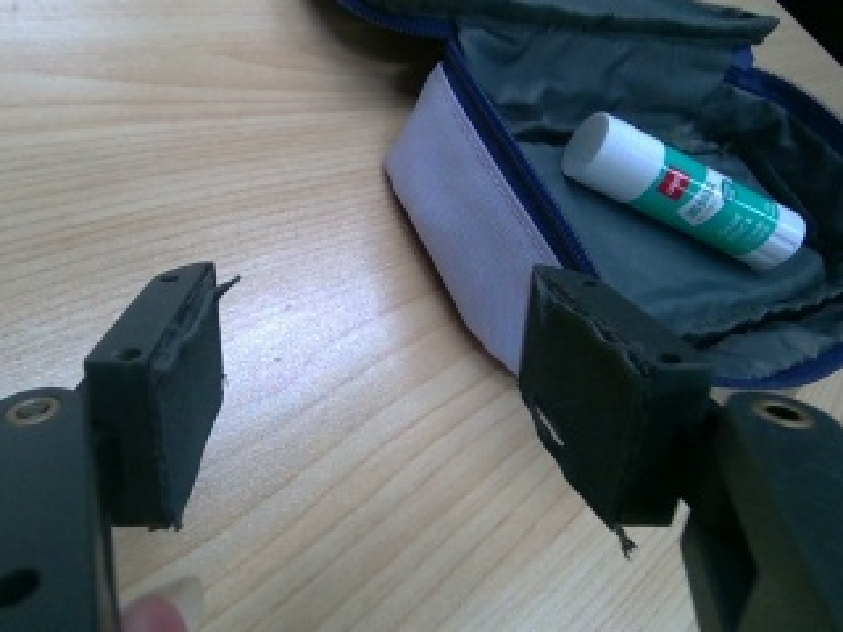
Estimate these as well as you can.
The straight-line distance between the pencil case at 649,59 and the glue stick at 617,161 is 7.0 cm.
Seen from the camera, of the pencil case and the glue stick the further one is the pencil case.
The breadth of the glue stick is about 2.4 cm.
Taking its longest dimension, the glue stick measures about 10.2 cm.
